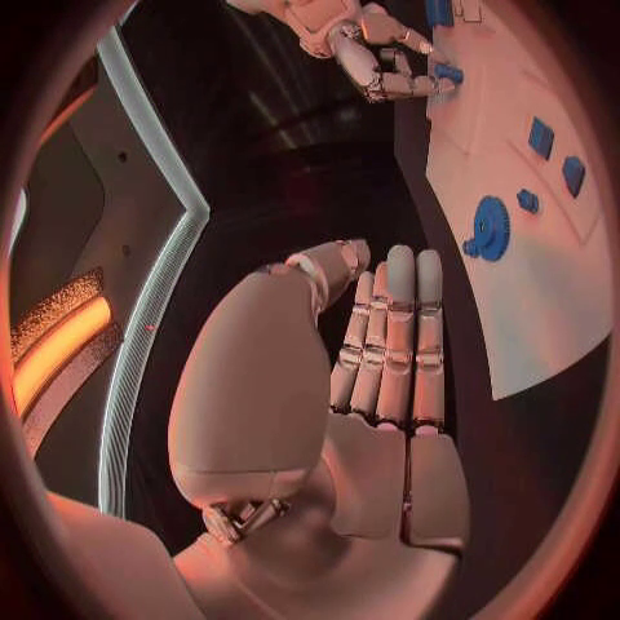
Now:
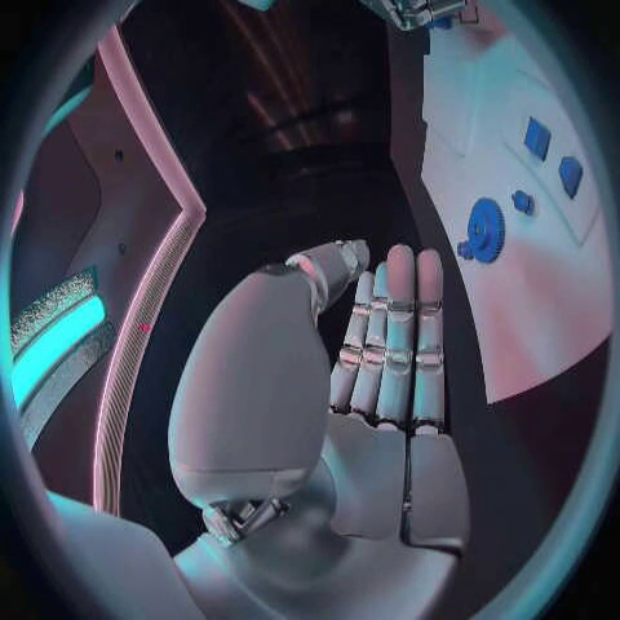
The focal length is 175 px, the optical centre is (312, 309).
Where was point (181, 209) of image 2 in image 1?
[185, 210]
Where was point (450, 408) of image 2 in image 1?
[455, 406]
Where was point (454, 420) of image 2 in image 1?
[458, 417]
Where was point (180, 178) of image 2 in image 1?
[182, 179]
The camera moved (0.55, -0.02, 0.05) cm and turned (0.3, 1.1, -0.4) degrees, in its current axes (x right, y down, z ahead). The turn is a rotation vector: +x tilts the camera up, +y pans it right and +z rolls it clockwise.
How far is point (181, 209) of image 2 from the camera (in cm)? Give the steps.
In image 1: (185, 210)
Lens distortion: too large to triangulate
Depth ~ 138.1 cm
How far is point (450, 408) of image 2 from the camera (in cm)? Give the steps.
In image 1: (455, 406)
Lens distortion: too large to triangulate
Depth ~ 25.5 cm
